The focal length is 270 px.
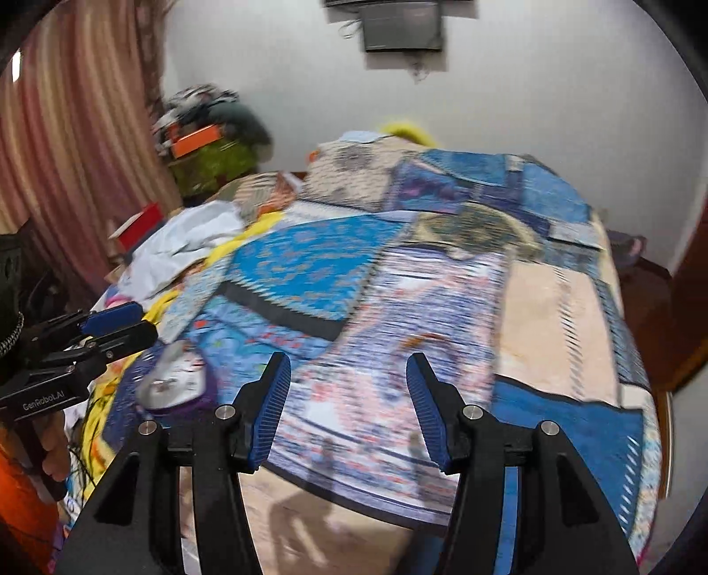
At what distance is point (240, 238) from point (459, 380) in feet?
1.77

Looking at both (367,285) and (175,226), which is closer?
(367,285)

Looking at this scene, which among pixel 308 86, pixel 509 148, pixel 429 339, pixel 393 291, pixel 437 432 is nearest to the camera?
pixel 437 432

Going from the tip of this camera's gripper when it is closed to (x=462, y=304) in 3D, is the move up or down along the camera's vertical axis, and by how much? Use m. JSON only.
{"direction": "up", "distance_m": 0.025}

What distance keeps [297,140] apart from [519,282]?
1.65 meters

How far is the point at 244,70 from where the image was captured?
122.0cm

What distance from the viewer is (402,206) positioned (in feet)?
1.98

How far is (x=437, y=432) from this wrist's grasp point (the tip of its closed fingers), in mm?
63

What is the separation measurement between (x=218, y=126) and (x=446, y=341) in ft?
5.45

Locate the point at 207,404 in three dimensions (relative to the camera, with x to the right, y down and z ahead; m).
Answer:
(-0.132, 0.107, 0.223)

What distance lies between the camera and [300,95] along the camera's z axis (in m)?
1.29

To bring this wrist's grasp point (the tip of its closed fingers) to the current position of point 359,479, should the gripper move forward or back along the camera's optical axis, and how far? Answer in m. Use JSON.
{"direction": "forward", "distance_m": 0.022}

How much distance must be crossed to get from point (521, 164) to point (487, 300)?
62.9cm

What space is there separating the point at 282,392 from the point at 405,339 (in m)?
0.15

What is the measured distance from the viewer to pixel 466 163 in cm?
67.3

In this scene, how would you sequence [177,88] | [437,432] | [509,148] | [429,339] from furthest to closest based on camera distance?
[177,88] → [509,148] → [429,339] → [437,432]

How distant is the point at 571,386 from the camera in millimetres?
185

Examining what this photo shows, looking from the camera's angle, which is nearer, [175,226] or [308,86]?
[175,226]

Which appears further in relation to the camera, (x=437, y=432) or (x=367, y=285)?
(x=367, y=285)

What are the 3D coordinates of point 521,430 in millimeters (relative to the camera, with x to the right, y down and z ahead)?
(57, 44, 66)

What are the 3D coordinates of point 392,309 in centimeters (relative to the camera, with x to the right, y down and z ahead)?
(5.1, 1.8, 28.9)

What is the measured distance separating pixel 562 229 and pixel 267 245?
606mm

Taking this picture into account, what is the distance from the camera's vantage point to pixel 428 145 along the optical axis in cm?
127.6

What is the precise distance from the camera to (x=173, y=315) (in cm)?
39.9

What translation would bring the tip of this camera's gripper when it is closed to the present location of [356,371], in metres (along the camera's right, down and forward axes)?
(0.009, 0.029, 0.092)

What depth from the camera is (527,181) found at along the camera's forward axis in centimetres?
56.7

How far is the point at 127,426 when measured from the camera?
0.741 feet
